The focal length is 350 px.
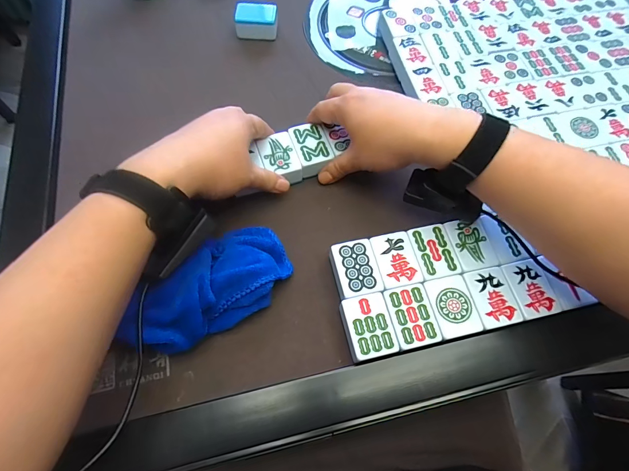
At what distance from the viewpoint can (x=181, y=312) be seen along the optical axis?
278 mm

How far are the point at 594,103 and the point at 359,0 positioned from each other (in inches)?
13.33

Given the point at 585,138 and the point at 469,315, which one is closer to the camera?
the point at 469,315

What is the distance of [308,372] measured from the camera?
0.996 ft

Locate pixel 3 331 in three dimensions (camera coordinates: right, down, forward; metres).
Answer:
(-0.158, 0.049, 0.176)

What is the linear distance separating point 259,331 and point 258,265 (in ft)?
0.202

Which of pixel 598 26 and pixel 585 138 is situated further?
pixel 598 26

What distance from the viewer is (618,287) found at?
24.3 cm

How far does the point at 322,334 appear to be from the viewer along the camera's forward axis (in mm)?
316

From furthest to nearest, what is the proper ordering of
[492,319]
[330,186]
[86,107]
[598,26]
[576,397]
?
[576,397], [598,26], [86,107], [330,186], [492,319]

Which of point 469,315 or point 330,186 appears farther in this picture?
point 330,186

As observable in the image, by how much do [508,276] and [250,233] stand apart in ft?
0.796

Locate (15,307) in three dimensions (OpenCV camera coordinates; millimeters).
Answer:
(-159, 38, 184)

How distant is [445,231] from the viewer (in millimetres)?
335

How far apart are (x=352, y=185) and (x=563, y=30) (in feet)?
1.202

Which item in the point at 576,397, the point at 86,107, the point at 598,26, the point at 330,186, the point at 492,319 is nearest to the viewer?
the point at 492,319

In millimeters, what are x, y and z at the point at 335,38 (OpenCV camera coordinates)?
(28, -271, 485)

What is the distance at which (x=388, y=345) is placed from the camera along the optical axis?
288 mm

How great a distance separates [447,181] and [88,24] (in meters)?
0.498

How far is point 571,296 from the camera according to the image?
31.1 cm

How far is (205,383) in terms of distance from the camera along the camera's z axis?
297 millimetres

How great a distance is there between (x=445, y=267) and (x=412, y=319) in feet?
0.195

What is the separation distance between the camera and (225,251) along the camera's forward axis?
319mm
